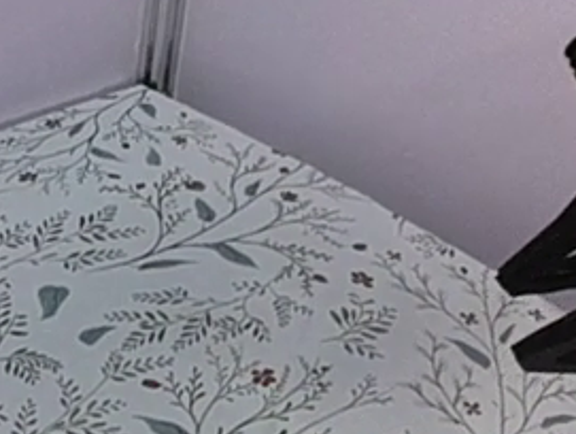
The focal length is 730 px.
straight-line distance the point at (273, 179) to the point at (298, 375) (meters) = 0.22
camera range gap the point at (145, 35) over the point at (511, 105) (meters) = 0.16
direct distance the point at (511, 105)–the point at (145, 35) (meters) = 0.37
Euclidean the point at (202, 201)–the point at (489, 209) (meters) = 0.24
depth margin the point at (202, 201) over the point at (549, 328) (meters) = 0.29
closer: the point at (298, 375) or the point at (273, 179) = point at (298, 375)
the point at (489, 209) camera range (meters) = 0.60
